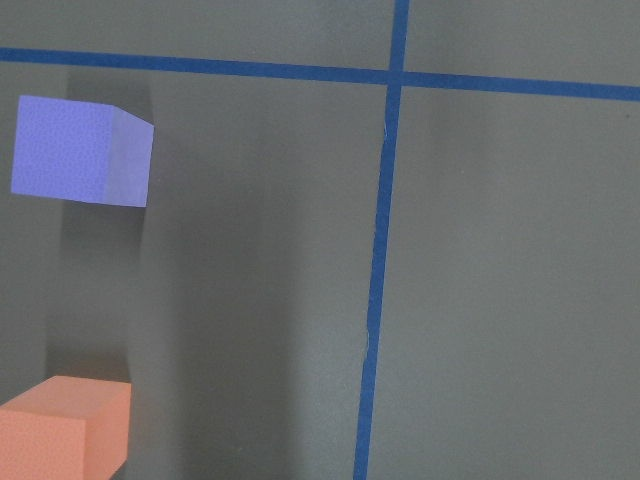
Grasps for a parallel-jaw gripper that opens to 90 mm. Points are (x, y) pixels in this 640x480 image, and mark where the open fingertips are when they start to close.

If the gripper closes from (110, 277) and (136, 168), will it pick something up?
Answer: No

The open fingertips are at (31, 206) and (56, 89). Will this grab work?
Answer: Yes

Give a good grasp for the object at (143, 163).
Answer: [[72, 212], [100, 96]]

